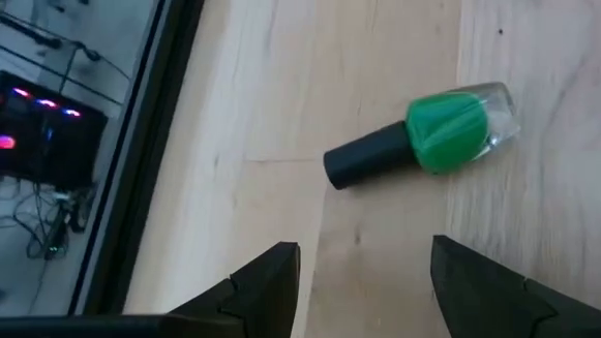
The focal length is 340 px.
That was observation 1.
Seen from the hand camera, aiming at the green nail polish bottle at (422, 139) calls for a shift up.
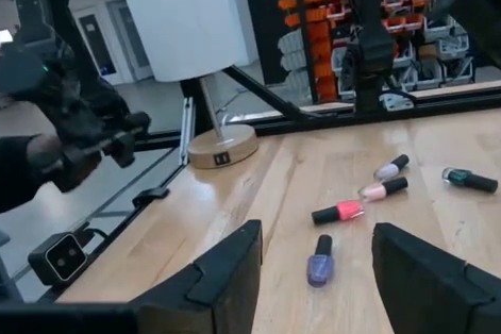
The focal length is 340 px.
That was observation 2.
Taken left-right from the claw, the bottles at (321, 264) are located 2.8 centimetres right.
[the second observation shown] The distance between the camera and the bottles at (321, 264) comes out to 33.1 centimetres.
